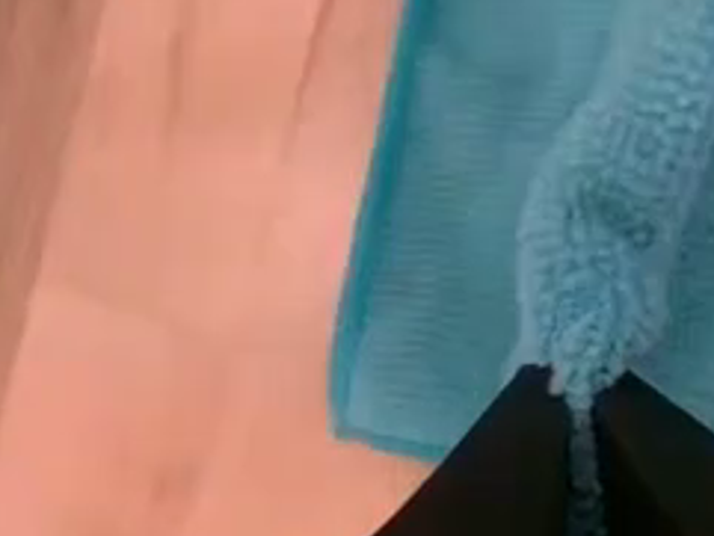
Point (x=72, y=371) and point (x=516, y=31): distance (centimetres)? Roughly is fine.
11 centimetres
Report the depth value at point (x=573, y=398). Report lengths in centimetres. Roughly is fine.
9 centimetres
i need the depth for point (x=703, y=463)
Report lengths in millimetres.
75 millimetres
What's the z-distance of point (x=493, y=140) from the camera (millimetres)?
159 millimetres
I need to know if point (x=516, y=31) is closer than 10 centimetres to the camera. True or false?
false
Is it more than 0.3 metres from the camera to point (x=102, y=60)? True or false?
false
